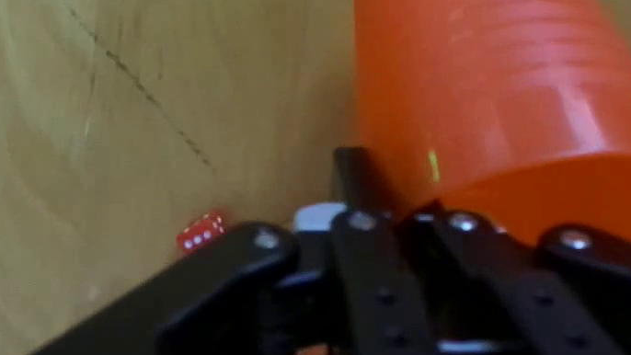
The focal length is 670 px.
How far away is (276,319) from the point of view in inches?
4.91

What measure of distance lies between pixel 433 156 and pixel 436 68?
2.3 cm

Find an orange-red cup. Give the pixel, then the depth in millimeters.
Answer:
(482, 59), 154 millimeters

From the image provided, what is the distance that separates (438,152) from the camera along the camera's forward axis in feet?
0.49

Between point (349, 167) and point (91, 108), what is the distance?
134 mm

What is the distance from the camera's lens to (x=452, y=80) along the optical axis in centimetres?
15.4

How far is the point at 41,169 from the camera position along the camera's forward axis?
0.842 feet

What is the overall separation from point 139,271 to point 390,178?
0.466 ft

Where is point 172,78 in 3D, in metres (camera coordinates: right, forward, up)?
(-0.053, 0.245, 0.037)

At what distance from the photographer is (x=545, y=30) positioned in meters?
0.16

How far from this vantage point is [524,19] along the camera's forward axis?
0.16m

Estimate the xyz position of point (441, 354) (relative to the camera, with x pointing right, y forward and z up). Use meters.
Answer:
(0.017, 0.098, -0.024)

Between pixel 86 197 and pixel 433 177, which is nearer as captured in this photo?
pixel 433 177

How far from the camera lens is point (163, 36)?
0.24 m

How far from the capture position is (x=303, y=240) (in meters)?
0.13

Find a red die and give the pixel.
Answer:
[203,231]

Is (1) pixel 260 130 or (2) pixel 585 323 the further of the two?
(1) pixel 260 130

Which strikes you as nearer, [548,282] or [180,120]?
[548,282]

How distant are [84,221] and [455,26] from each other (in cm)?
16.7
